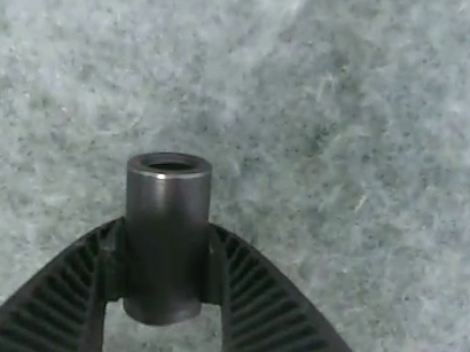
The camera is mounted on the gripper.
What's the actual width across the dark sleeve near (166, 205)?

18 mm.

